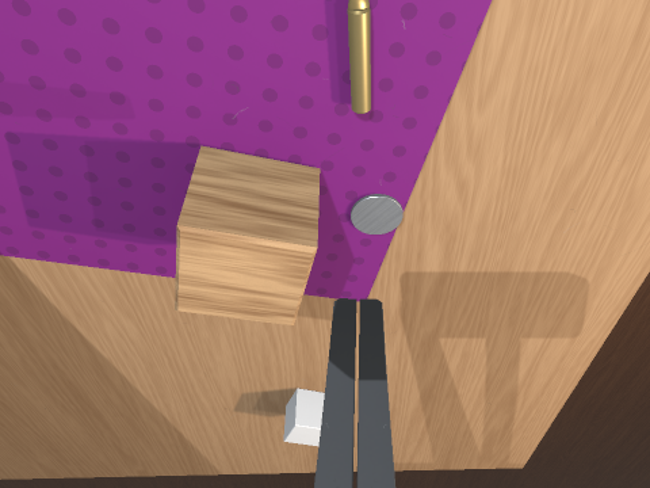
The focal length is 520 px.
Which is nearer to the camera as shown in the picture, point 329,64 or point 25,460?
point 329,64

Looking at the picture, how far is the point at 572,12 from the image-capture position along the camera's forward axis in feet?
0.589

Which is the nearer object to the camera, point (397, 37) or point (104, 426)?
point (397, 37)

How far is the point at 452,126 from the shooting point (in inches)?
8.44

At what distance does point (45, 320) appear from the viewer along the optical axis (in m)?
0.316

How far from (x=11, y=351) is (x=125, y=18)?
249 millimetres

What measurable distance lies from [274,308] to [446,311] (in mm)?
129

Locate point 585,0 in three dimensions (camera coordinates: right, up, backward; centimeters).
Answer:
(9.1, 8.5, -17.6)

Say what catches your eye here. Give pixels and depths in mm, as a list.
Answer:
- coin (377,214): 245 mm
- cube (247,237): 190 mm

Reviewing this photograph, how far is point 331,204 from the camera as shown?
244 millimetres

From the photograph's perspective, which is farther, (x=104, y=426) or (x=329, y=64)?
(x=104, y=426)

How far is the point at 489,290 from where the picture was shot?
0.292 metres

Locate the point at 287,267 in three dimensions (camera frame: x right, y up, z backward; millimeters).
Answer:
(-14, -9, -200)

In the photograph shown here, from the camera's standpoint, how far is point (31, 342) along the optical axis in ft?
1.089

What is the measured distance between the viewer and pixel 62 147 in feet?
0.733

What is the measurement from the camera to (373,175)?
9.10 inches

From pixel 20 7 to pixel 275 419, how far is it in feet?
1.049

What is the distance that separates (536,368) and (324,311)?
0.161 m
